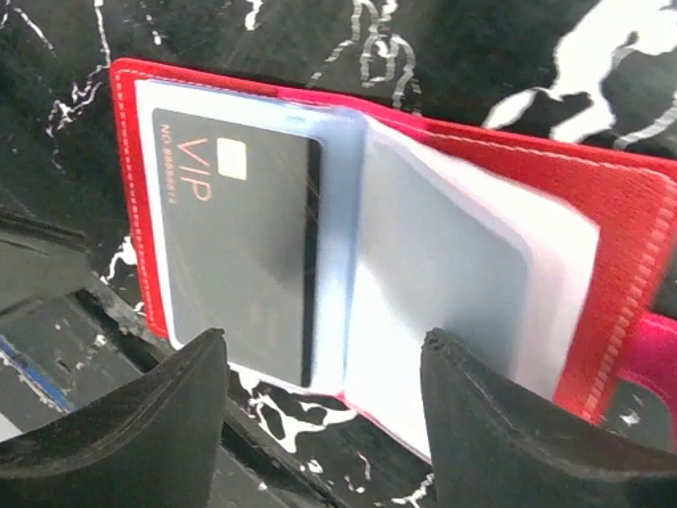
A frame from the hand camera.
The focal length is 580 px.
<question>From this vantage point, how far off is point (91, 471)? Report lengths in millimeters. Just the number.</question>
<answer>65</answer>
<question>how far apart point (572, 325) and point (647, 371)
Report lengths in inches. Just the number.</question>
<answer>1.6</answer>
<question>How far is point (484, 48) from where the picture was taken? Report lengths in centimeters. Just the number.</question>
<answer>13.2</answer>
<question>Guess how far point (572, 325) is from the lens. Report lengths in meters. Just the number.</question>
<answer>0.125</answer>
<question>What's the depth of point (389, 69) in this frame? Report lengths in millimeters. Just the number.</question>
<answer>143</answer>
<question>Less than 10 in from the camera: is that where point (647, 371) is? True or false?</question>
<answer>True.</answer>
